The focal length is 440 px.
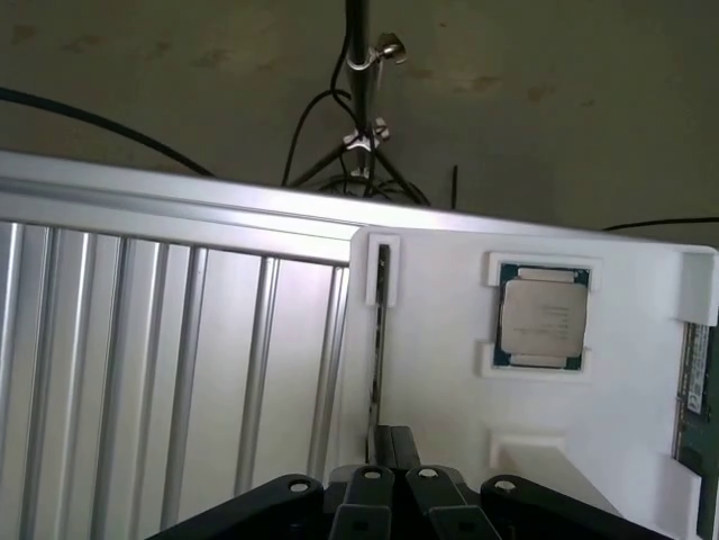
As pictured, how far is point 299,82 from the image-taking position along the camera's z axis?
108.9 cm

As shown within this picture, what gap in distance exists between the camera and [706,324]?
0.212 metres

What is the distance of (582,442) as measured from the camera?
23.6 cm

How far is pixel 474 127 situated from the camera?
109.0 centimetres

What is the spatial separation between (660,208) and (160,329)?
1.226 m

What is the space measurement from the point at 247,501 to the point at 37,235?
224 millimetres

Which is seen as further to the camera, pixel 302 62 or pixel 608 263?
pixel 302 62

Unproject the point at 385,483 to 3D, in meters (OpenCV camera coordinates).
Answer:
(0.007, 0.050, 0.106)

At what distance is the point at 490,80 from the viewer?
109.0 cm

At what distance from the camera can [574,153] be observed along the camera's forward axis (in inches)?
42.98

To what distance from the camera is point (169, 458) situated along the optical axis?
247mm

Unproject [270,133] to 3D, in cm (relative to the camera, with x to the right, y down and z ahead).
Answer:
(-21.8, -34.9, 108.7)

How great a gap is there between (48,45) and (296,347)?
4.162 ft

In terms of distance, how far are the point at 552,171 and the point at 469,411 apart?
100.8 cm

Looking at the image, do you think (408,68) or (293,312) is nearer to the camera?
(293,312)

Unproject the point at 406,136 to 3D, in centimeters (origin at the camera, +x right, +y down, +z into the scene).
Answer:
(11.7, -34.1, 108.8)

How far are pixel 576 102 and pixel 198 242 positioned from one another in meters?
1.137

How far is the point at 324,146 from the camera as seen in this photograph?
1086 millimetres

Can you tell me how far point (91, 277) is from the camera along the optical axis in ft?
0.796

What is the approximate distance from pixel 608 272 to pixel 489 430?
105mm
